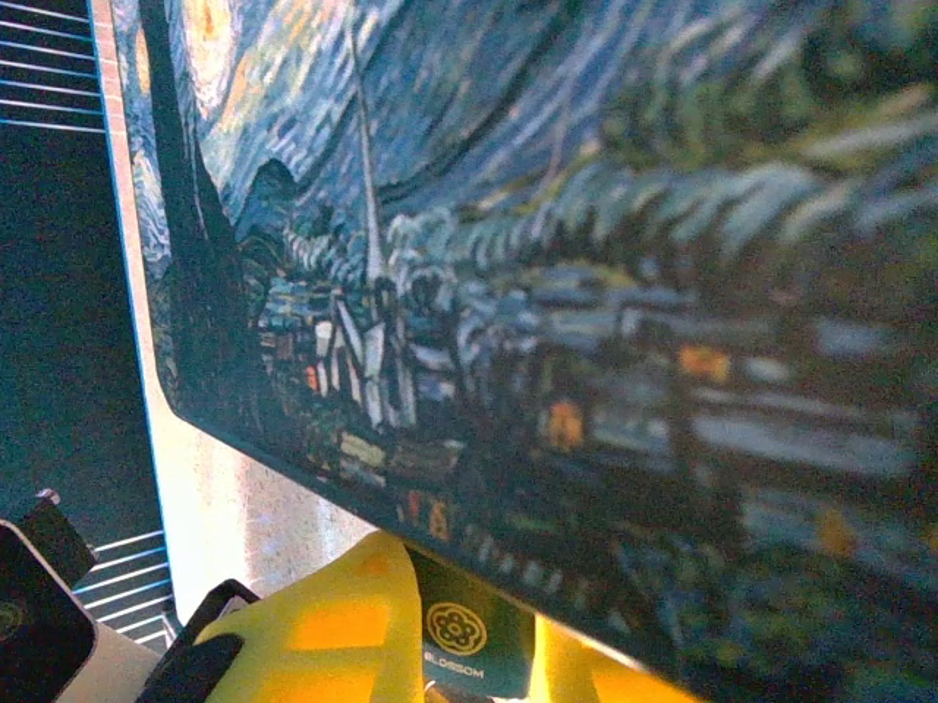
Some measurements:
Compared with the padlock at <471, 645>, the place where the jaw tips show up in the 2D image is higher.
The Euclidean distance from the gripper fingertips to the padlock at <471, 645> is 1.3 centimeters.
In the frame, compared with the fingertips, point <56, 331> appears higher.
